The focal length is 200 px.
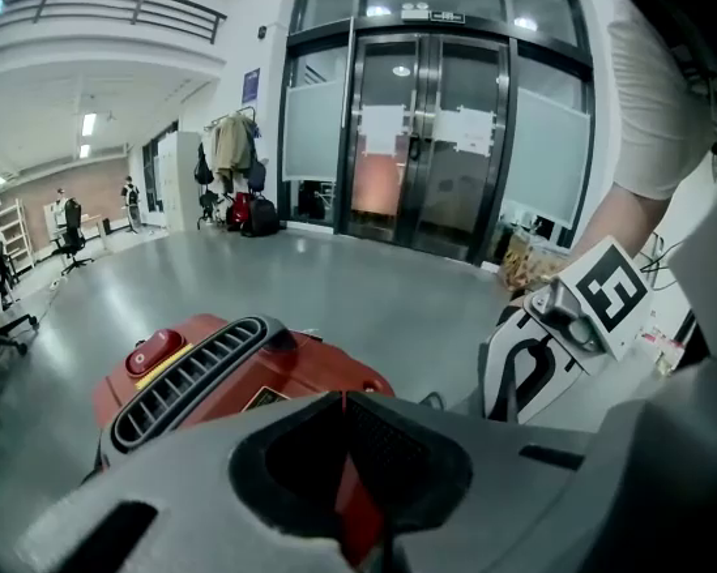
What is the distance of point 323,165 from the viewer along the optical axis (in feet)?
7.383

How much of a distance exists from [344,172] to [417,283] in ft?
5.320

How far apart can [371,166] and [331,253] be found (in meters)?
1.171

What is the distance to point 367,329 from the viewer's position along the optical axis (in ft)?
2.894

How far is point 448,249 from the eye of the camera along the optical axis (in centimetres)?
215.0

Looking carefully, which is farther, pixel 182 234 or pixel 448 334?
pixel 182 234

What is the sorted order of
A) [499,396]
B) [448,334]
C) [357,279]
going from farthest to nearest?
[357,279] → [448,334] → [499,396]

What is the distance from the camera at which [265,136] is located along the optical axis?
2012 millimetres

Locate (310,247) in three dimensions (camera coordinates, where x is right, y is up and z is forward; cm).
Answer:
(-47.6, 39.3, 190.5)

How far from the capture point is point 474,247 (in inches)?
79.75

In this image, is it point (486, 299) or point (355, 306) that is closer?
point (355, 306)

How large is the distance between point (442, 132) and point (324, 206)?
1.628 m

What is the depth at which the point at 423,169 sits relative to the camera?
1.901m

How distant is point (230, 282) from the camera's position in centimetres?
110.7

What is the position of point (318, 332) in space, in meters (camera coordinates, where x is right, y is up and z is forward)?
(-0.173, -0.197, 0.823)

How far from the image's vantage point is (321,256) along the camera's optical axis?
1.707m

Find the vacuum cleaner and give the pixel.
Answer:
(251, 381)

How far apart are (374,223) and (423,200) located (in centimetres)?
63.1
